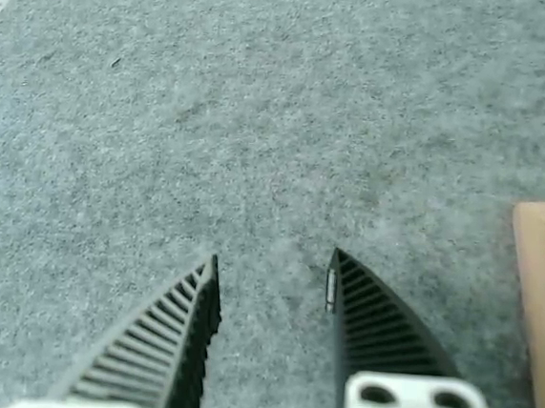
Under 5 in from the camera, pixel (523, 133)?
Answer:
No
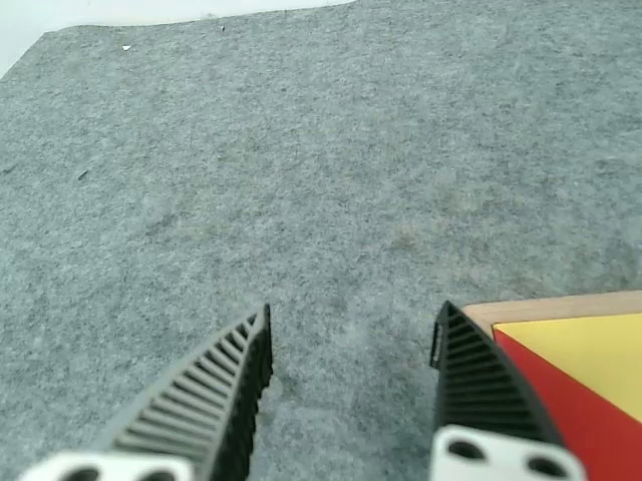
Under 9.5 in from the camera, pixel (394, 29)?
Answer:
No
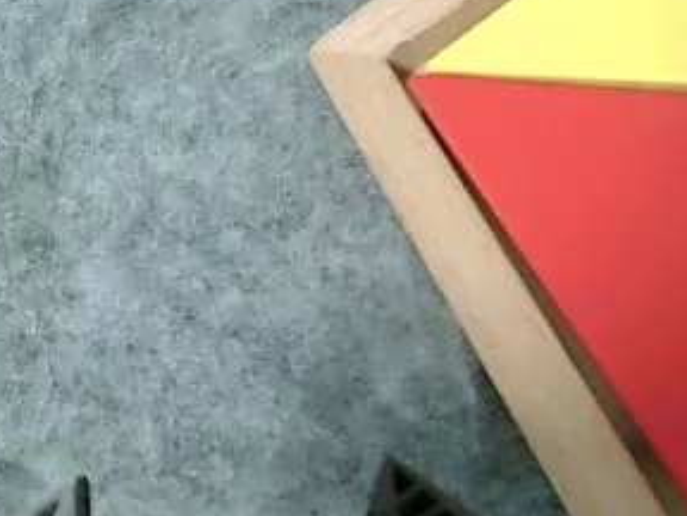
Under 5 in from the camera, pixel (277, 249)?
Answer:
No
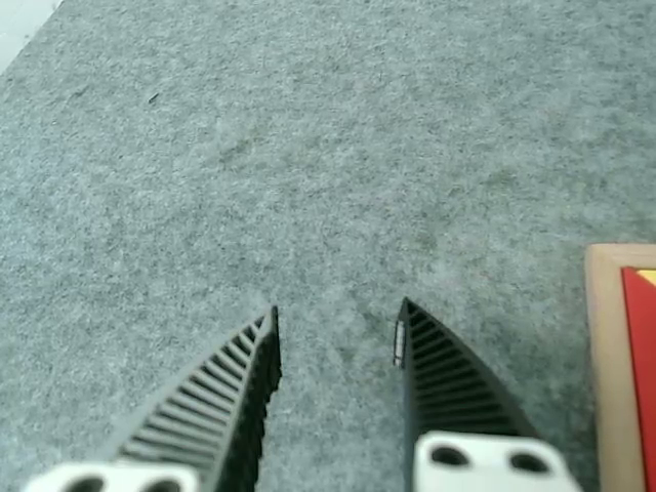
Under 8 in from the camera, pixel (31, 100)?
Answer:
No
